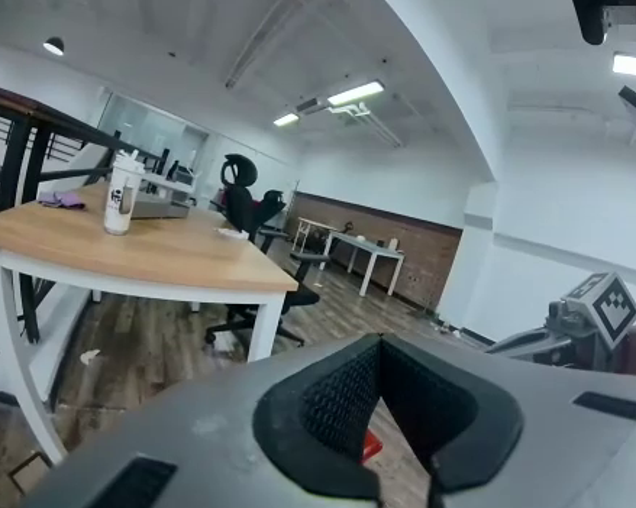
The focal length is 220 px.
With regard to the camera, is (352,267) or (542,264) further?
(352,267)

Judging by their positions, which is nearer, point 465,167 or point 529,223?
point 529,223

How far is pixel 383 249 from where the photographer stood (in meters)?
3.447

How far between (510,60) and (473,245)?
234.7cm

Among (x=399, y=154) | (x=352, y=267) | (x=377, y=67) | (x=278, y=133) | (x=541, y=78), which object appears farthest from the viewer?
(x=278, y=133)

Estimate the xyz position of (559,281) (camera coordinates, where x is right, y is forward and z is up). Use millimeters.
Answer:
(2776, 1612, -437)

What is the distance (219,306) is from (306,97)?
4.693 meters

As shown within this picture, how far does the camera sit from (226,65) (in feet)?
13.067

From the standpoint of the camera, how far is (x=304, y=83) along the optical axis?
12.452ft

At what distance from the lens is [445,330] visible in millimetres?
2568

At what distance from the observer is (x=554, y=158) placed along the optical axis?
1.572 m

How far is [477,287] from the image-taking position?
239.8 cm

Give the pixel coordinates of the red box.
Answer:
(368, 446)

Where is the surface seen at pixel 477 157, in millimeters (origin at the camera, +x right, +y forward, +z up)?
(1667, 1791, 1038)

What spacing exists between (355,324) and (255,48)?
4730 mm

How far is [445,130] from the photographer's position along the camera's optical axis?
9.889 ft

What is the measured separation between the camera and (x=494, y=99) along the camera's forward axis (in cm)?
156.9

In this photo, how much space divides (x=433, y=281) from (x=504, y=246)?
1.181 metres
